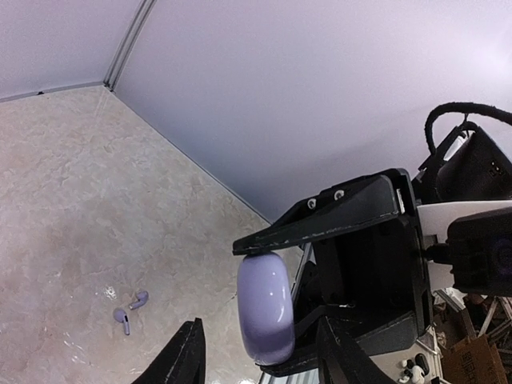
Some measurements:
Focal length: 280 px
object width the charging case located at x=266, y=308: 2.1 cm
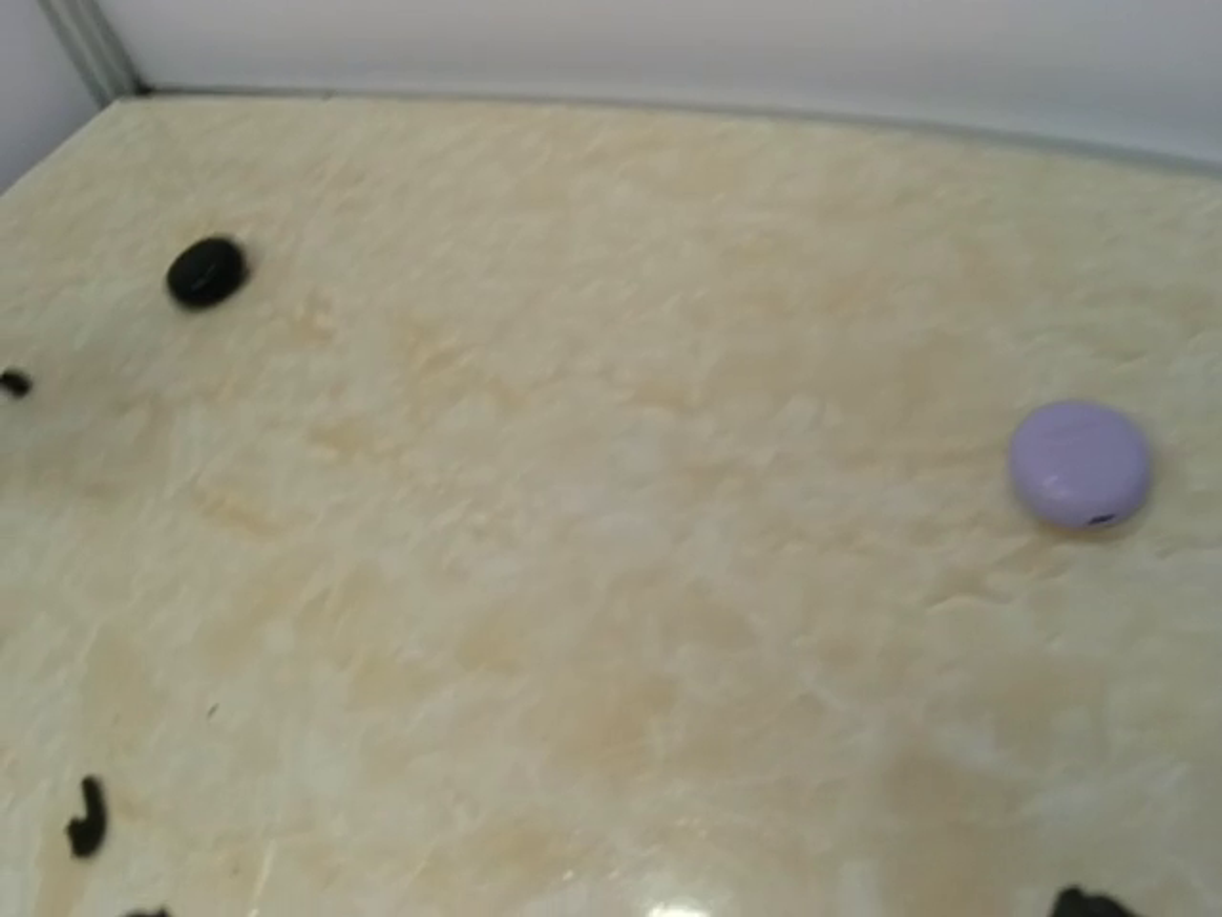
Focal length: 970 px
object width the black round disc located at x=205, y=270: 4.6 cm
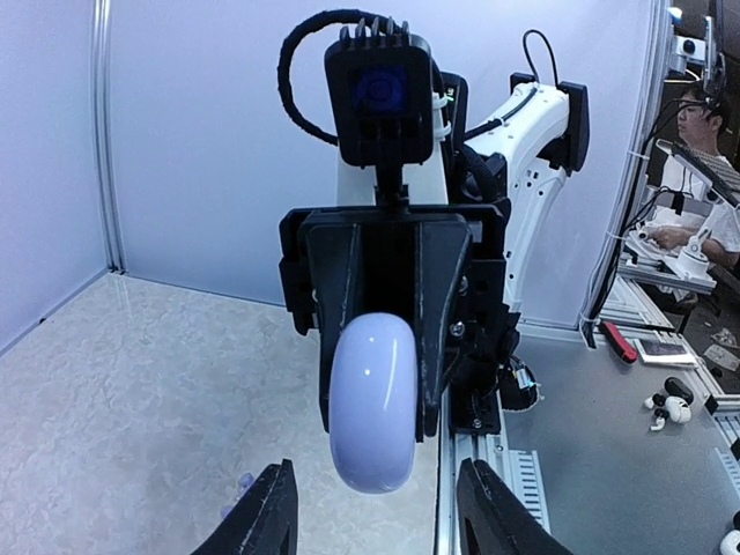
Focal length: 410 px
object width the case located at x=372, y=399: 2.2 cm
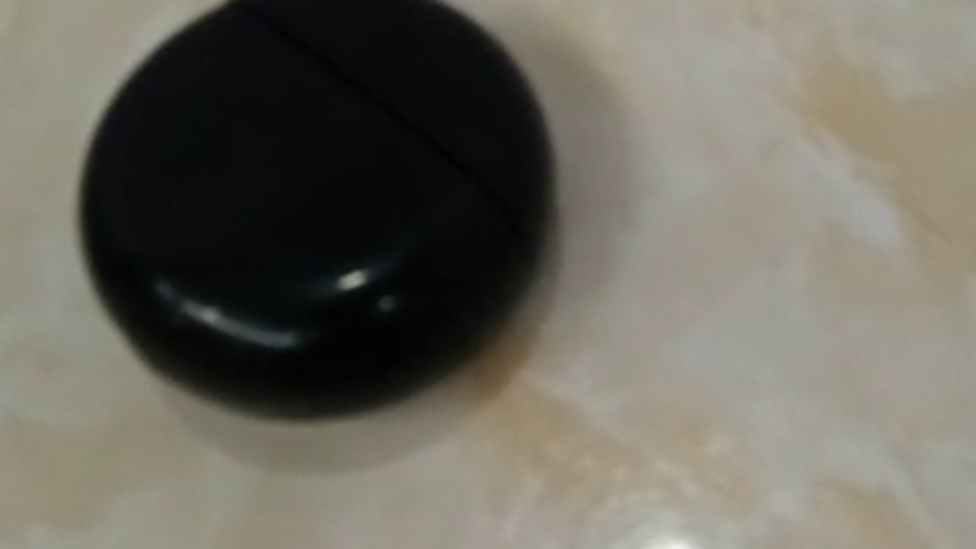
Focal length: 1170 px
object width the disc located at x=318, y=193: 4.8 cm
